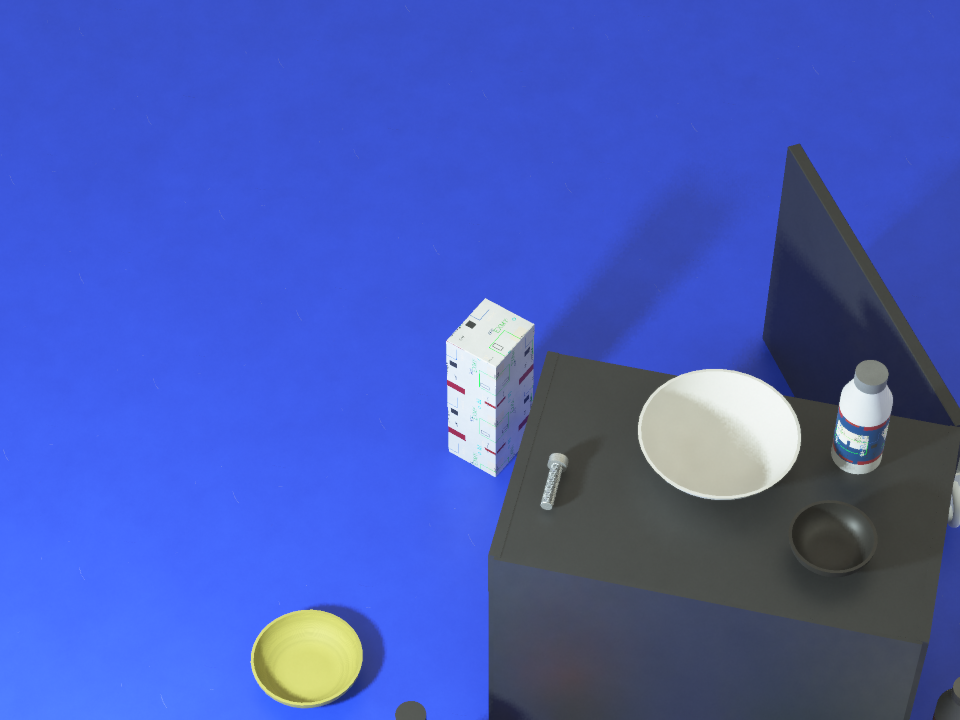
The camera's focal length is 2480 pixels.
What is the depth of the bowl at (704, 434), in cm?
232.7
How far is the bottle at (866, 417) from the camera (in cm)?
228.5
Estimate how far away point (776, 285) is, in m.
2.765
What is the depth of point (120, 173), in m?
3.033
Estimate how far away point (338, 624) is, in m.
2.593
